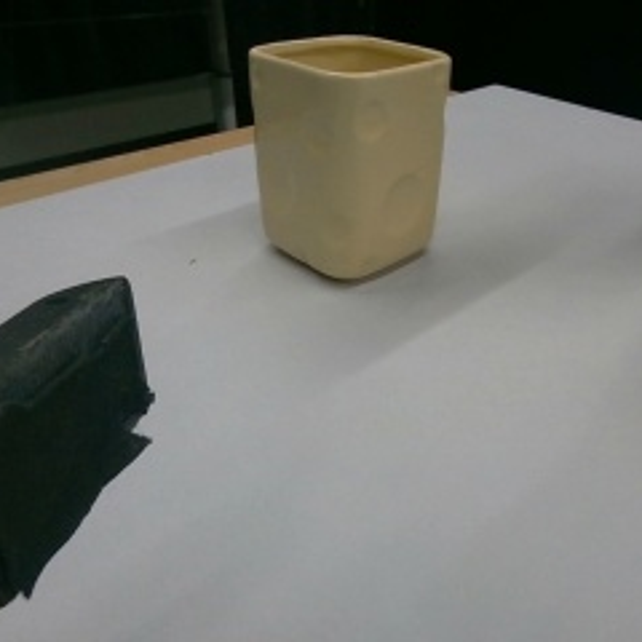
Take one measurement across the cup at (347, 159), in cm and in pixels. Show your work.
Actual span ≈ 9.8 cm
Opposite edges: (258, 159), (442, 159)
Span in the image = 442 - 258 = 184 px
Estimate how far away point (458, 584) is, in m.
0.179
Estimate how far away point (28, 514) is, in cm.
6.6
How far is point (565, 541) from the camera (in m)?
0.194
